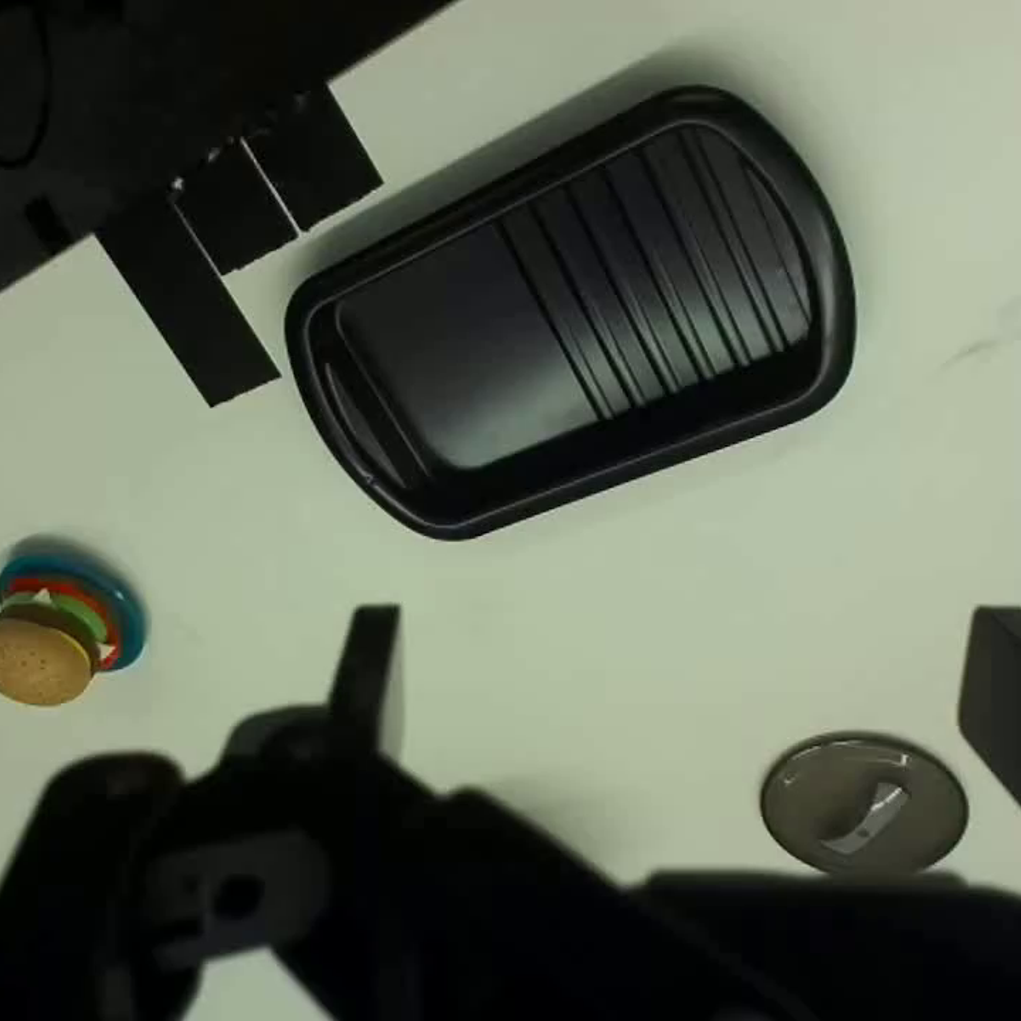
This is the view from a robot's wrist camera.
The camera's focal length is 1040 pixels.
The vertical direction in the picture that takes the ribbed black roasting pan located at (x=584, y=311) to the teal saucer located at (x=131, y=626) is down.
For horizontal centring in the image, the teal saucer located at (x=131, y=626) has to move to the right.
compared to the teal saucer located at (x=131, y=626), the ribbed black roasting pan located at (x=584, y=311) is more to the right in this shot.
